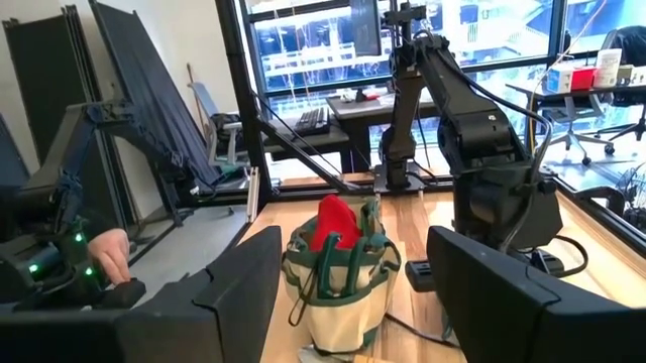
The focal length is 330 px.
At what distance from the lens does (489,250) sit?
3.27 inches

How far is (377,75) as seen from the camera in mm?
3475

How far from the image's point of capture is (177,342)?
46mm

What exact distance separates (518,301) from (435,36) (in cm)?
49.2

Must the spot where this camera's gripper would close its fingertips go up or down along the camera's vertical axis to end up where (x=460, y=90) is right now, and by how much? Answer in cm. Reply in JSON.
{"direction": "up", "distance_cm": 13.5}

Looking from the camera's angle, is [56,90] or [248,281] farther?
[56,90]

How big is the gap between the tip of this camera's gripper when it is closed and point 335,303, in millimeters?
279

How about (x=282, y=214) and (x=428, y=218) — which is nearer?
(x=428, y=218)

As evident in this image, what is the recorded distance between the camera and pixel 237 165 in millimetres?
2853

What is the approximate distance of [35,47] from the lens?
7.483 feet

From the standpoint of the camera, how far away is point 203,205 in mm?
954

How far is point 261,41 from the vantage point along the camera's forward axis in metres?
3.492

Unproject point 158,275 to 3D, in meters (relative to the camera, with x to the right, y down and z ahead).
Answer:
(-1.090, 0.610, 2.068)

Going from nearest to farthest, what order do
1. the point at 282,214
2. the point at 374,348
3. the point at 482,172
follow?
the point at 482,172 → the point at 374,348 → the point at 282,214

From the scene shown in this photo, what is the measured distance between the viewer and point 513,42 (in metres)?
3.255

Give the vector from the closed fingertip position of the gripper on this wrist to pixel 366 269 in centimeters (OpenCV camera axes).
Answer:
(3.3, 8.4, 26.6)

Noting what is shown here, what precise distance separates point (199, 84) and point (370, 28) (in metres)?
1.982

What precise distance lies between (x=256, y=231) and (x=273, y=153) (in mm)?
468

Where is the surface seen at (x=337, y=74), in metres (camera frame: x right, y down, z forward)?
(0.090, -1.149, 3.512)

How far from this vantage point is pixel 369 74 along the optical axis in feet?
11.417

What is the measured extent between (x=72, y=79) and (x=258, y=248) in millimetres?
2984

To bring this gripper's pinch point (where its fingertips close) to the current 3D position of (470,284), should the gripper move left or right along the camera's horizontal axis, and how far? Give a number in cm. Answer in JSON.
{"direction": "right", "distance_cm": 2.4}

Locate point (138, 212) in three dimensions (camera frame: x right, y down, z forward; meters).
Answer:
(-1.655, 0.276, 2.809)

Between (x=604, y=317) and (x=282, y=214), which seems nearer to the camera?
(x=604, y=317)

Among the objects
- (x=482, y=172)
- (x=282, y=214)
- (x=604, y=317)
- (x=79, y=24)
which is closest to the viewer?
(x=604, y=317)

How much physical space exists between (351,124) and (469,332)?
117.8 cm

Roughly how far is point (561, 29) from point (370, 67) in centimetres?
187.7
